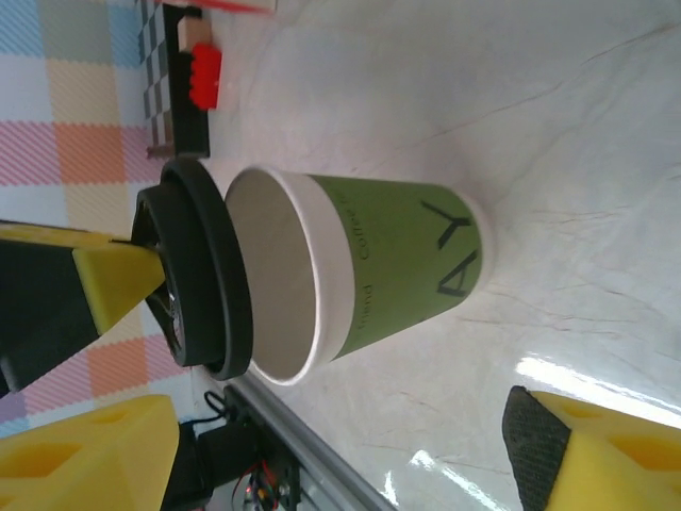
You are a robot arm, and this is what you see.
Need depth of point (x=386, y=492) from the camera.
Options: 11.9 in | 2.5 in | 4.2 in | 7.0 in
11.9 in
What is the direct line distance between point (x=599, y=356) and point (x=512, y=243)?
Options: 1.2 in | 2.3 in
2.3 in
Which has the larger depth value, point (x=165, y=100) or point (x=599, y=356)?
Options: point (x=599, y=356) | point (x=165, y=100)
point (x=165, y=100)
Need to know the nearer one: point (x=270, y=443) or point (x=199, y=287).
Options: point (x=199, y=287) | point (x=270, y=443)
point (x=199, y=287)
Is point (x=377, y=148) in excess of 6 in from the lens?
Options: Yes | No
Yes
